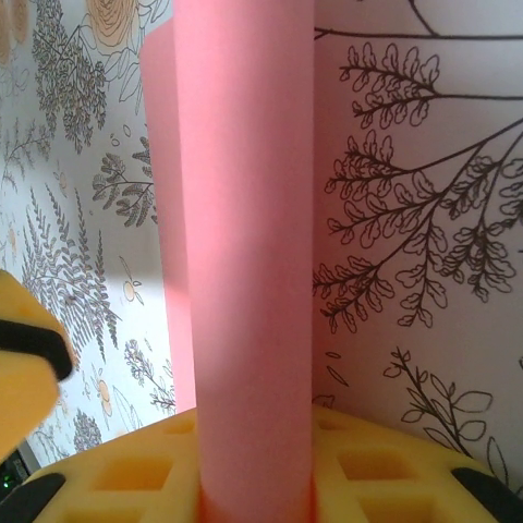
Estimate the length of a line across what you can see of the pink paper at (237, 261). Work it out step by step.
Physical size: about 1.6 cm
Edge pixels: (189, 261), (311, 261)
Size in pixels = 311 - 189 = 122 px
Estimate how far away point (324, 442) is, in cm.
7.1
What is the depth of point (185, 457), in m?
0.068
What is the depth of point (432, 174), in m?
0.067
